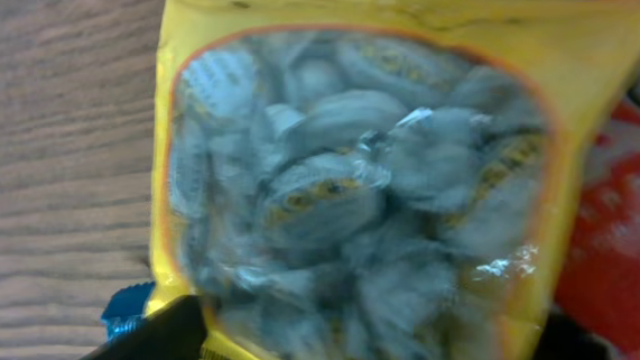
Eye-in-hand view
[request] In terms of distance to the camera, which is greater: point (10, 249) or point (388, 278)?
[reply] Point (10, 249).
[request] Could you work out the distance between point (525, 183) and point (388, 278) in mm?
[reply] 30 mm.
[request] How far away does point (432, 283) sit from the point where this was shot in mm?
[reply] 65 mm.
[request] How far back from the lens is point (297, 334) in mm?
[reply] 72 mm.
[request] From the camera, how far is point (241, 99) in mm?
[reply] 80 mm.
